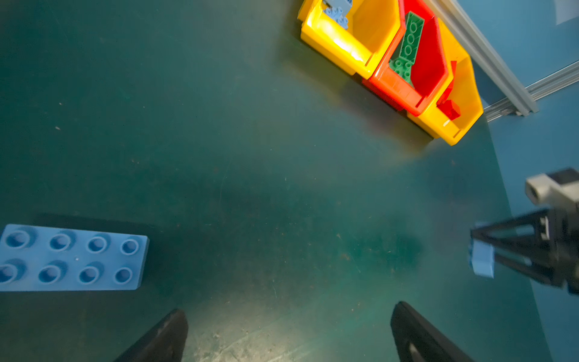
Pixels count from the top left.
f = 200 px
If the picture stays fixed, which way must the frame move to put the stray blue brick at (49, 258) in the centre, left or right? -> left
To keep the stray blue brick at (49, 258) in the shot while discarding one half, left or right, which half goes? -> right
